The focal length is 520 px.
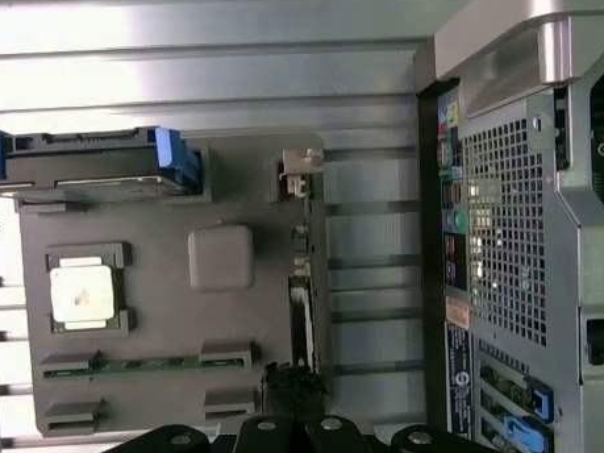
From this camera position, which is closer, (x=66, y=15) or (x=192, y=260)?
(x=192, y=260)

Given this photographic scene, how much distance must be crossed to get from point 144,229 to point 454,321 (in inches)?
8.90

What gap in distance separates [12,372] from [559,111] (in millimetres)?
386

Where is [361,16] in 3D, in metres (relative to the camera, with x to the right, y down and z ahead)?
(0.043, -0.153, 0.381)

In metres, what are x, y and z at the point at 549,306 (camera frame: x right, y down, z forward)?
(0.114, 0.037, 0.247)

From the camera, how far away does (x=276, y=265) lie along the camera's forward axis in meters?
0.378

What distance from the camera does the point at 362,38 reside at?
382 mm

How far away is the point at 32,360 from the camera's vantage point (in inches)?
14.13

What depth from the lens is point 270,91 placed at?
0.377m

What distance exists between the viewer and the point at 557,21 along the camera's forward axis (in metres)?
0.227

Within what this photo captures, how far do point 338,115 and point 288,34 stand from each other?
6.9 cm

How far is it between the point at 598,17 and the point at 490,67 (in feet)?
0.274

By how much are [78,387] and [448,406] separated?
268 millimetres

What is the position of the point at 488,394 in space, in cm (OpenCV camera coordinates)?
(12.3, 11.1, 34.9)

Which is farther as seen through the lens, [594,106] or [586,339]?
[594,106]

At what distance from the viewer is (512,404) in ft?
0.986

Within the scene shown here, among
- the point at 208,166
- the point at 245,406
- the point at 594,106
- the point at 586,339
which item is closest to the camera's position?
the point at 586,339

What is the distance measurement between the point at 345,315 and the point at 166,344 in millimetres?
133

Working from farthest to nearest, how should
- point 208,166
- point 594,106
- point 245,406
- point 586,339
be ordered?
point 594,106 → point 245,406 → point 208,166 → point 586,339

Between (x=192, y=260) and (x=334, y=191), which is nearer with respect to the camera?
(x=192, y=260)

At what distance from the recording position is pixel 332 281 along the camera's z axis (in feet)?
1.273

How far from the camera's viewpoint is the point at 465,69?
0.310 m

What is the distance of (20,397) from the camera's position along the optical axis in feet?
1.200
